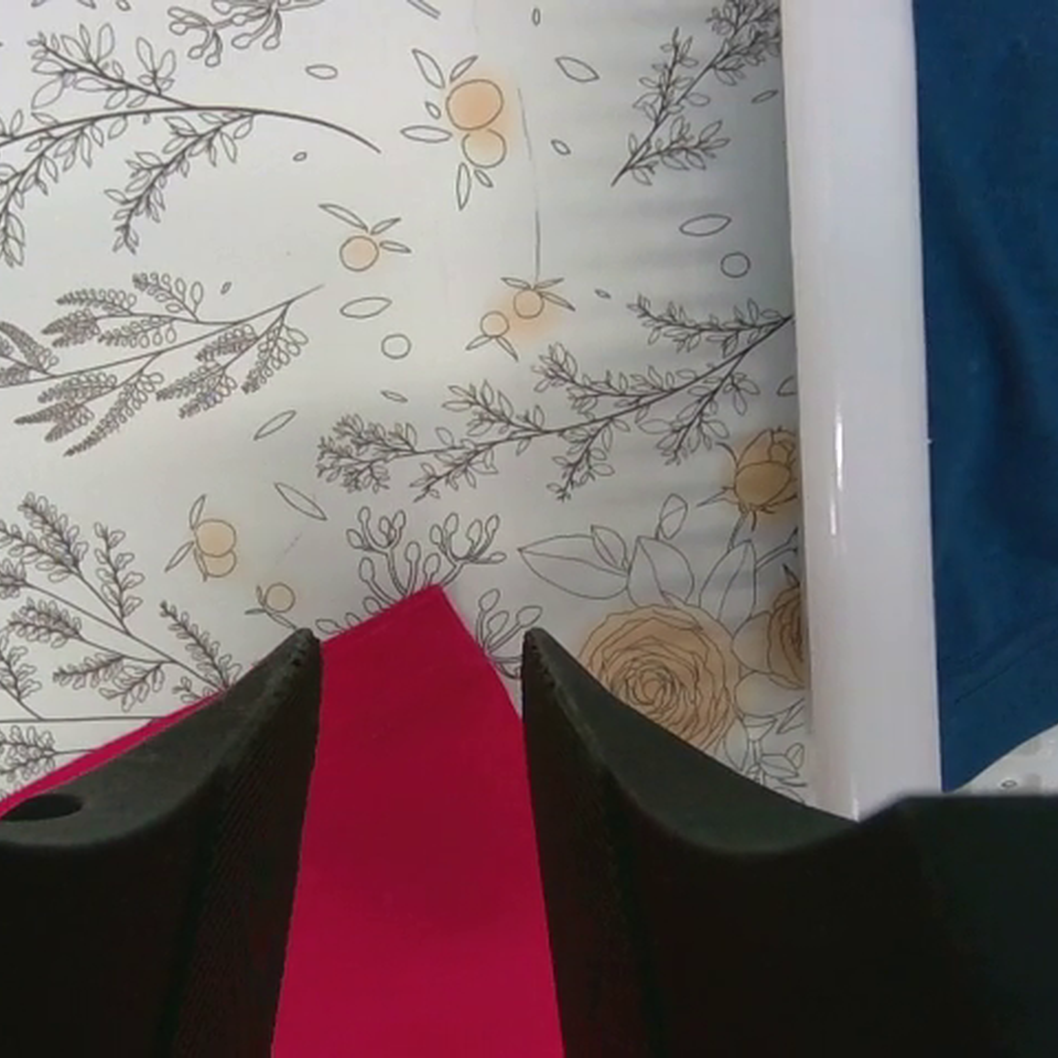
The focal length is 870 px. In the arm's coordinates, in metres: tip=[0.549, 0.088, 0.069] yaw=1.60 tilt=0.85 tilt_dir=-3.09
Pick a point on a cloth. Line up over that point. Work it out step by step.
Cloth: at (417, 937)
Spot straight below the gripper: (427, 617)
Error right in the picture ~ -0.002 m
Error up in the picture ~ -0.077 m
Picture right, in the arm's axes = (cos(yaw), sin(yaw)) = (cos(1.60), sin(1.60)) = (-0.029, 1.000)
Picture up, in the arm's axes = (-sin(yaw), cos(yaw)) = (-1.000, -0.029)
Move = error right * picture right + error up * picture up = -0.002 * (-0.029, 1.000) + (-0.077) * (-1.000, -0.029) = (0.077, 0.000) m
Target = tip + move = (0.549, 0.088) + (0.077, 0.000) = (0.626, 0.088) m
Distance to move = sqrt(0.077**2 + 0.000**2) = 0.077 m
Lined up before the move (within 0.02 m)? 0.077 >= 0.02, so no
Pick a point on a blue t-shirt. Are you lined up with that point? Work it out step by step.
Blue t-shirt: at (1026, 78)
Spot straight below the gripper: (427, 617)
Error right in the picture ~ 0.113 m
Error up in the picture ~ 0.104 m
Picture right, in the arm's axes = (cos(yaw), sin(yaw)) = (cos(1.60), sin(1.60)) = (-0.029, 1.000)
Picture up, in the arm's axes = (-sin(yaw), cos(yaw)) = (-1.000, -0.029)
Move = error right * picture right + error up * picture up = 0.113 * (-0.029, 1.000) + 0.104 * (-1.000, -0.029) = (-0.107, 0.110) m
Target = tip + move = (0.549, 0.088) + (-0.107, 0.110) = (0.442, 0.198) m
Distance to move = sqrt((-0.107)**2 + 0.110**2) = 0.153 m
Lined up (within 0.02 m)? 0.153 >= 0.02, so no
